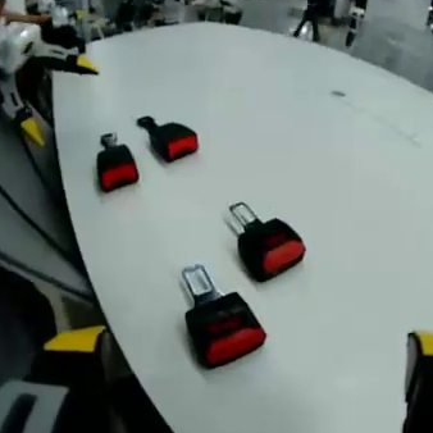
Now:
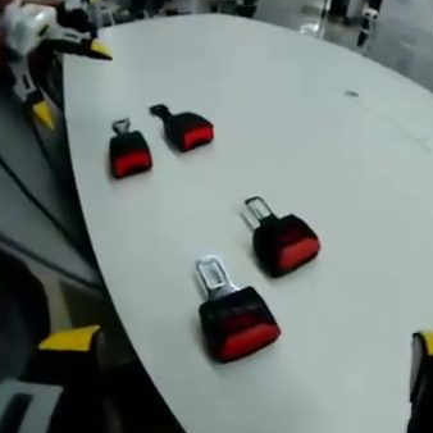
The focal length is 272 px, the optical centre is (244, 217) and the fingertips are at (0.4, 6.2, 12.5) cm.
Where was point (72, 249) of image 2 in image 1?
[64, 262]
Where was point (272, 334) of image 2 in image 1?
[258, 338]
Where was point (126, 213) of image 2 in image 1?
[115, 224]
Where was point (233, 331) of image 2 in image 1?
[218, 335]
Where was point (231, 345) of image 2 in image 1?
[216, 350]
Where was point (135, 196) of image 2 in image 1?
[123, 208]
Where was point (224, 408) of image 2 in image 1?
[213, 413]
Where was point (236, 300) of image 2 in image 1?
[221, 305]
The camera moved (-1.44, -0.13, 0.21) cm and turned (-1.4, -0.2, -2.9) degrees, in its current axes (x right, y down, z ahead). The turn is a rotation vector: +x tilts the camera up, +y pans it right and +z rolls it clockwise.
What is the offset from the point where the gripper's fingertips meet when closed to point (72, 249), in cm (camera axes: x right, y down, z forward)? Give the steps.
Same point in image 1: (64, 262)
Lens distortion: too large to triangulate
Depth by eye ≈ 23.0 cm
Right of the camera ≈ -17.1 cm
Down from the camera ≈ 3.2 cm
Offset = (right, down, depth) - fingertips = (-17.1, 3.2, 23.0) - (0.4, 6.2, 12.5) = (-17.5, -3.0, 10.5) cm
Between the fingers? no
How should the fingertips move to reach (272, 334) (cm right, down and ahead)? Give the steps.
Same point in image 1: (258, 338)
Lens distortion: too large to triangulate
Depth by eye ≈ 19.0 cm
Right of the camera ≈ 2.1 cm
Down from the camera ≈ 8.8 cm
Offset = (right, down, depth) - fingertips = (2.1, 8.8, 19.0) - (0.4, 6.2, 12.5) = (1.7, 2.6, 6.5) cm
Between the fingers? no
